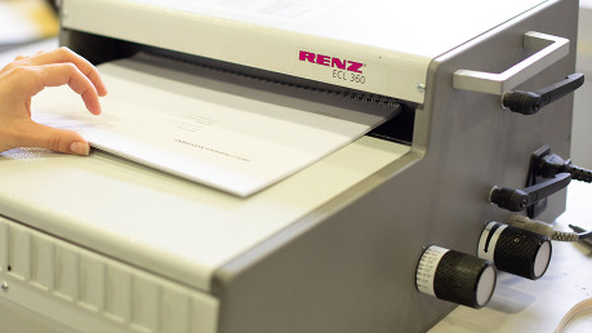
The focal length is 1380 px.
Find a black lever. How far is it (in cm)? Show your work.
Pixel: (541, 96)
Opposite edges: (506, 107), (583, 80)
Size in the image = √((583 - 506)² + (107 - 80)²) = 82 px
True size ≈ 6.2 cm
Depth = focal length · true size / size in the image = 1380 · 6.2 / 82 = 104.3 cm
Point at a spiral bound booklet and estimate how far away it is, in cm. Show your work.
Pixel: (210, 121)
Opposite edges: (32, 106), (394, 114)
Size in the image = √((394 - 32)² + (114 - 106)²) = 362 px
True size ≈ 28.4 cm
Depth = focal length · true size / size in the image = 1380 · 28.4 / 362 = 108.3 cm
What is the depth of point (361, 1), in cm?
114.2
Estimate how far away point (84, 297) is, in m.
0.95
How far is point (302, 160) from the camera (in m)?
1.01
